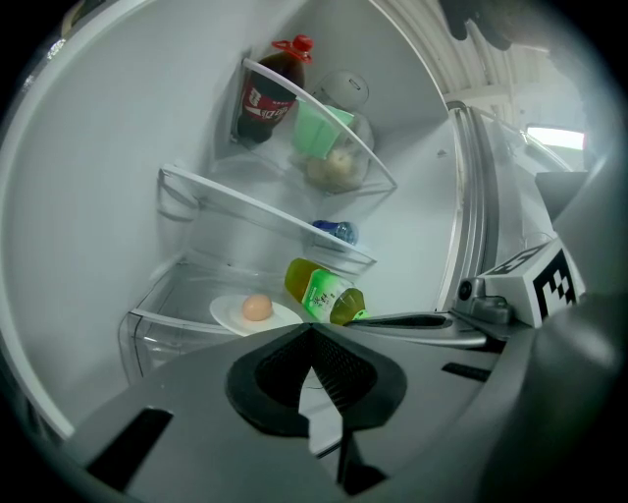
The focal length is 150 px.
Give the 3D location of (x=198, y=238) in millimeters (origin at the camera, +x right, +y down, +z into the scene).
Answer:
(-308, -35, 343)

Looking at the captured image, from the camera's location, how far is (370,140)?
1.172ft

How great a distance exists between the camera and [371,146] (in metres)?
0.364

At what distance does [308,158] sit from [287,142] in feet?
0.302

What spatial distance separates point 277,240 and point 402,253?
36.0 cm

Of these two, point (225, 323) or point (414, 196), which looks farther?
point (414, 196)

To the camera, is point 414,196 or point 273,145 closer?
point 414,196

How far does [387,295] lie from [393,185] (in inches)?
10.59

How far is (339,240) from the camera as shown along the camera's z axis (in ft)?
0.842

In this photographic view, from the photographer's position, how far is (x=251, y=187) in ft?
1.308

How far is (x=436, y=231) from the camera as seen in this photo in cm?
23.9

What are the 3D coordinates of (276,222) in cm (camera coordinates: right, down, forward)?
(-11.6, -9.1, 46.0)

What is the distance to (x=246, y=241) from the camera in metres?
0.420

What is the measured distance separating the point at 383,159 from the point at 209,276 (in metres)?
0.604

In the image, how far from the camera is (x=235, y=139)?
0.325m

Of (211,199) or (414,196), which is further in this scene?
(211,199)

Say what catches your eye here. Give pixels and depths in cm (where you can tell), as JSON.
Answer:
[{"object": "cola bottle", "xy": [269, 92]}, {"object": "plate", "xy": [227, 317], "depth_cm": 18.1}]

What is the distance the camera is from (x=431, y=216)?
251 mm
